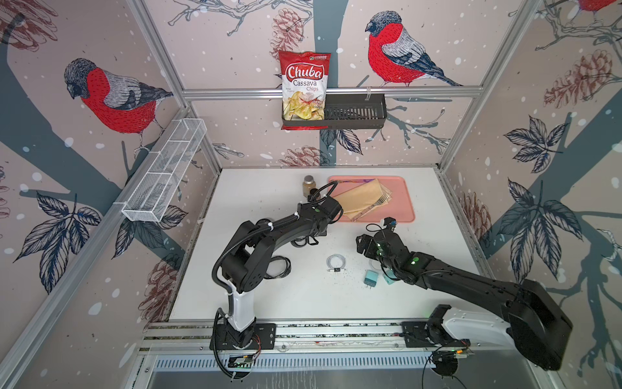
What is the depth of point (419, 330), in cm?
74.9
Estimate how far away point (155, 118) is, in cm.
82.6
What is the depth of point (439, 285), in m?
0.552
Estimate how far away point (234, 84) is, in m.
0.928
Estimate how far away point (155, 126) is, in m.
0.827
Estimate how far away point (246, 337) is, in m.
0.653
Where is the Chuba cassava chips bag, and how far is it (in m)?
(304, 81), 0.839 m
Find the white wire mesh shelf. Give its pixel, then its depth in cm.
(148, 203), 70.1 cm
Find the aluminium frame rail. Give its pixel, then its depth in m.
(189, 94), 0.931 m
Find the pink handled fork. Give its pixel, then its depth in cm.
(385, 197), 107.6 cm
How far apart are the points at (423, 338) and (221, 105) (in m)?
1.143
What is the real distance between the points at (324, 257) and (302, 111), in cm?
56.3
